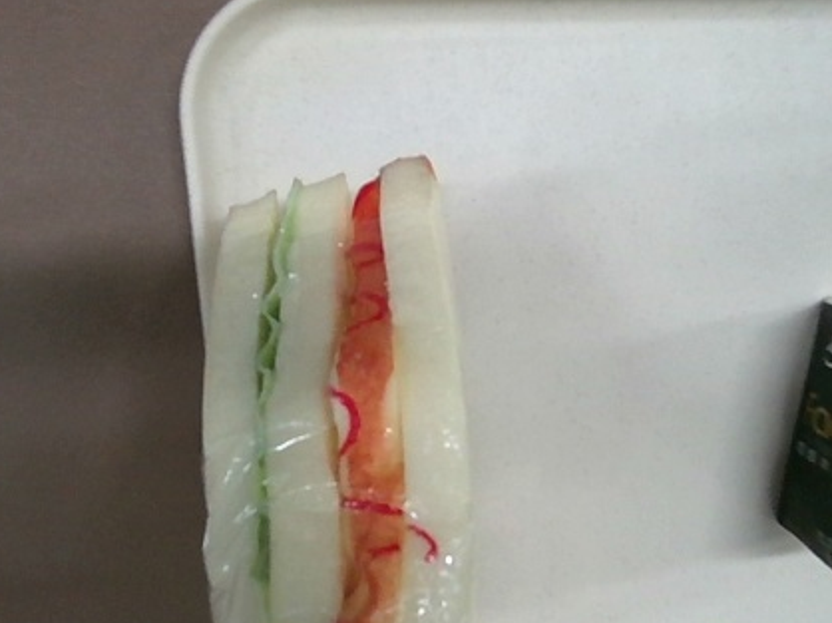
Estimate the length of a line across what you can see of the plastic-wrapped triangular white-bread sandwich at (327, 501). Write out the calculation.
True span ≈ 4.2 cm
Opposite edges: (209, 514), (469, 487)
Apparent span = sqrt((469 - 209)^2 + (514 - 487)^2) = 261 px
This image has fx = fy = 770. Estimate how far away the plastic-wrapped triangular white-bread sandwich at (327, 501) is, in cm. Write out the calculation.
Distance from the camera = focal length * true span / apparent span = 770 * 4.2 / 261 = 12.4 cm
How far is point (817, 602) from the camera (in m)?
0.26
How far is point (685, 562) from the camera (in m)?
0.25
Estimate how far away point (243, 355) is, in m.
0.13
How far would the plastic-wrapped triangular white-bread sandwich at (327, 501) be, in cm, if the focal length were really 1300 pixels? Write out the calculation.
Distance from the camera = focal length * true span / apparent span = 1300 * 4.2 / 261 = 20.9 cm
